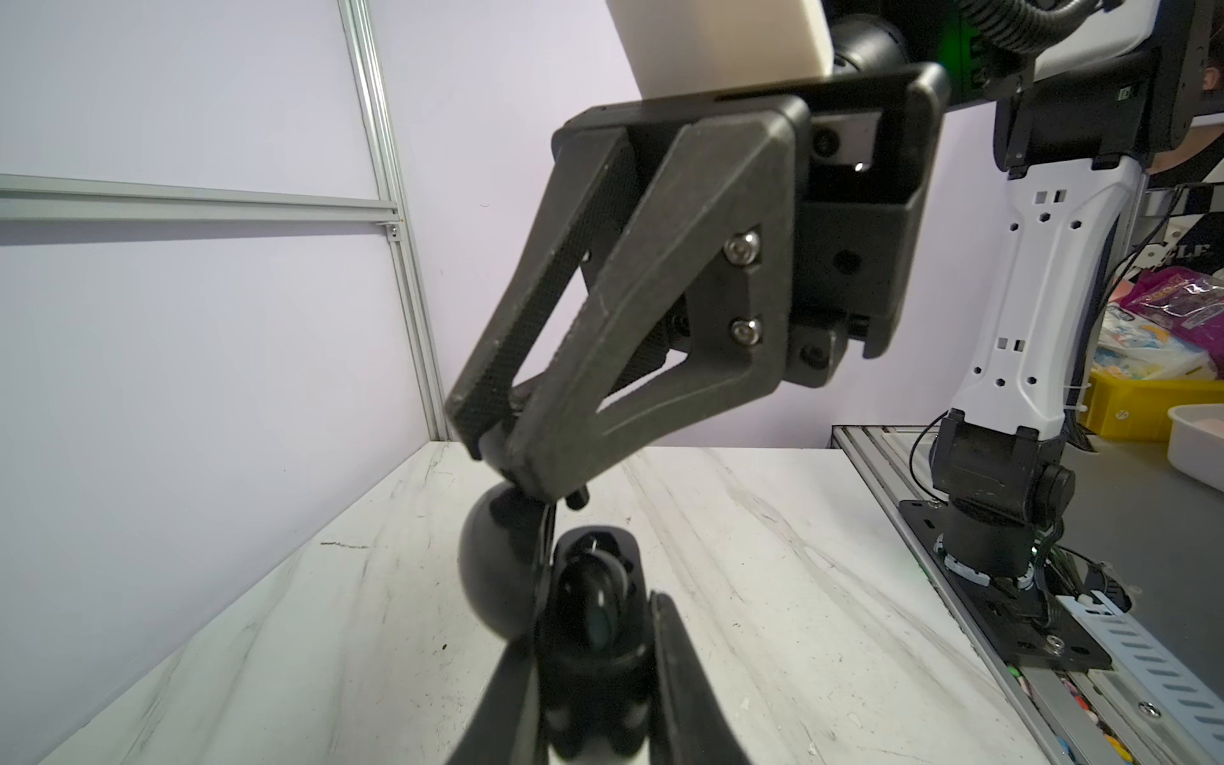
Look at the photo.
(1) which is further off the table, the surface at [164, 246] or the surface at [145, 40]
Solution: the surface at [145, 40]
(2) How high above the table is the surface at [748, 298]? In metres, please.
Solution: 0.308 metres
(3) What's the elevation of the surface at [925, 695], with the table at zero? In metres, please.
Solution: 0.000 metres
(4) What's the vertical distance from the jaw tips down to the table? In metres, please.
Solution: 0.248 metres
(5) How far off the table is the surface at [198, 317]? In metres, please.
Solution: 0.277 metres
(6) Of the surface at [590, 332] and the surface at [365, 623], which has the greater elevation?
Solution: the surface at [590, 332]
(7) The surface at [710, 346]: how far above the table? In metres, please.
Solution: 0.294 metres
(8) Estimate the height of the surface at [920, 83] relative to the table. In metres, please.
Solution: 0.346 metres
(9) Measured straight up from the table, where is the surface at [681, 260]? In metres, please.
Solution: 0.318 metres
